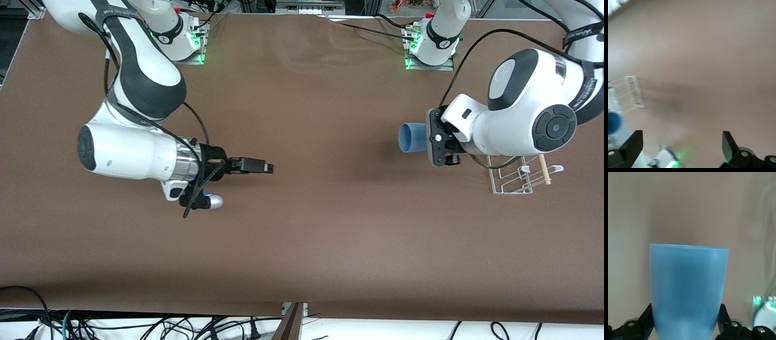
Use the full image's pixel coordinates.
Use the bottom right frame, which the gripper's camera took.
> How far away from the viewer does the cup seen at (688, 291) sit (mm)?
Approx. 129 mm.
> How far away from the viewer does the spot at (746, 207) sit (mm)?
Approx. 558 mm.
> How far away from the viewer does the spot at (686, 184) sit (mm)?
Approx. 458 mm.
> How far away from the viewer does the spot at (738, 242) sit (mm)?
Approx. 546 mm.
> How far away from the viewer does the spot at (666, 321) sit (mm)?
Approx. 145 mm.
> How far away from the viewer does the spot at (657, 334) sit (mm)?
Approx. 126 mm.
